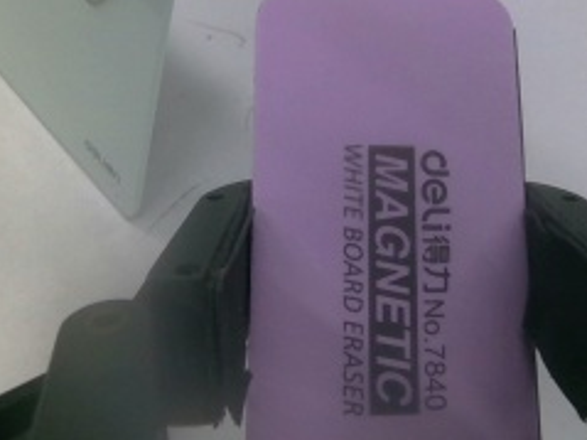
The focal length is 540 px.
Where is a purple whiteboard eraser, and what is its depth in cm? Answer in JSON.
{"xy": [394, 389], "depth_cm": 7.9}
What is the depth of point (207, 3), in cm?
25.7
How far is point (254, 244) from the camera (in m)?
0.083
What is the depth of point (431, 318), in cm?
8.0
